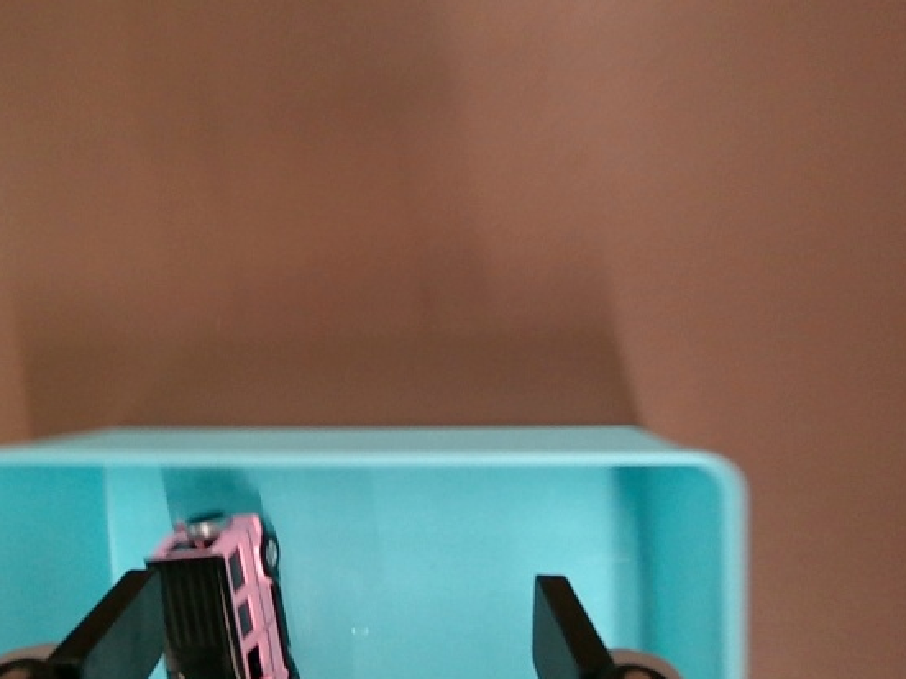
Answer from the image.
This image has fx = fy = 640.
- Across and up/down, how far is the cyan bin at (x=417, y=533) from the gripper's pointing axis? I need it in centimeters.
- Right: 2.5 centimeters, down: 5.5 centimeters
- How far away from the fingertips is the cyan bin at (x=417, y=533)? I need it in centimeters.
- Around 18.1 centimeters
